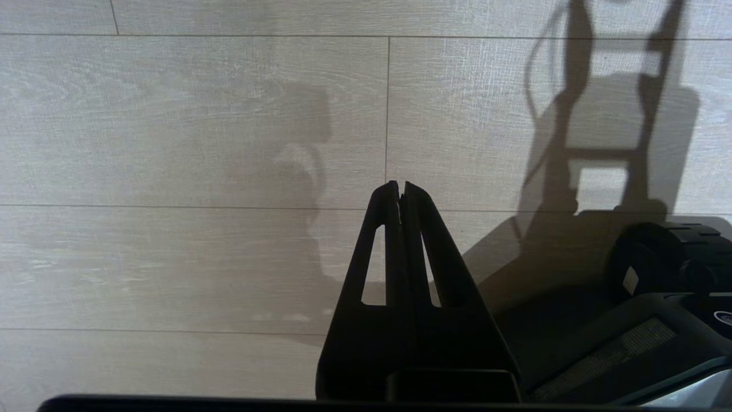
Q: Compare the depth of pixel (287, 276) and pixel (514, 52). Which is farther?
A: Pixel (287, 276).
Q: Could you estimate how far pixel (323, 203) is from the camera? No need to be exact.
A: ~18 in.
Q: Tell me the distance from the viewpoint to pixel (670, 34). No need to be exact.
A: ~15 in.
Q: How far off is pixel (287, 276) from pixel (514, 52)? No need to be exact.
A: ~15 in.
